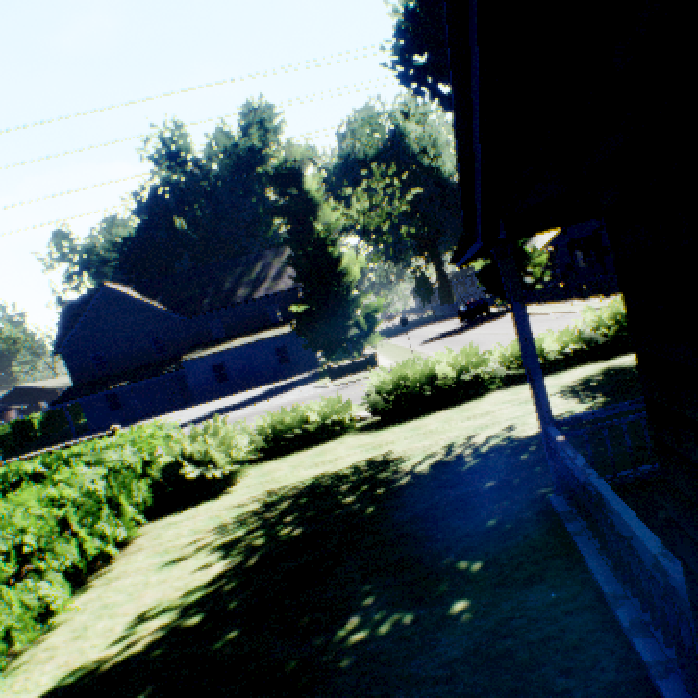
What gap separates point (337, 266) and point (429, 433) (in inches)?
1208

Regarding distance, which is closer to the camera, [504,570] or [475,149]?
[475,149]

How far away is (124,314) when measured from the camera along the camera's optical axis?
178ft

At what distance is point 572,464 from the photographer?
665 centimetres

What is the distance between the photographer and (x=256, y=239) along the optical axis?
7235 cm

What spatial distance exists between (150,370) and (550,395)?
42.3 meters

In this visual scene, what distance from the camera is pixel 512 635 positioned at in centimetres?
544

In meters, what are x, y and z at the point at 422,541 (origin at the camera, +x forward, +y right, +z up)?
(8.34, 1.03, -2.69)

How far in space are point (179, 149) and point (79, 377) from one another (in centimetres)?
2892

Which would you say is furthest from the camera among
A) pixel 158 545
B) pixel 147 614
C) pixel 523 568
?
pixel 158 545

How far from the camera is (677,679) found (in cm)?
393

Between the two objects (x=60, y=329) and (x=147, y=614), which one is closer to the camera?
(x=147, y=614)

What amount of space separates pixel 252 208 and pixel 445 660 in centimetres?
6582

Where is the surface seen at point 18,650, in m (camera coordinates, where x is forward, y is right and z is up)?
(9.02, -4.64, -4.30)

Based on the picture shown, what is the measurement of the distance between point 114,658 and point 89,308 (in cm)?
5002

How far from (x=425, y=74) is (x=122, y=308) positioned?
45351 mm

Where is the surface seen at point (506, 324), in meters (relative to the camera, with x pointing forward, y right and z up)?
(40.61, 10.68, 1.62)

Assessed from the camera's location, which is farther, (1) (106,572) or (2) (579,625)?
(1) (106,572)

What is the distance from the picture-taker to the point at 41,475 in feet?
60.5

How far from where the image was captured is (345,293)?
42638 millimetres

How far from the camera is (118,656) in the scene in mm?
7757

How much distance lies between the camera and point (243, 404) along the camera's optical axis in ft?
122

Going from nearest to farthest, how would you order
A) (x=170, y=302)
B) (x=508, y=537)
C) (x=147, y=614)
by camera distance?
(x=508, y=537), (x=147, y=614), (x=170, y=302)
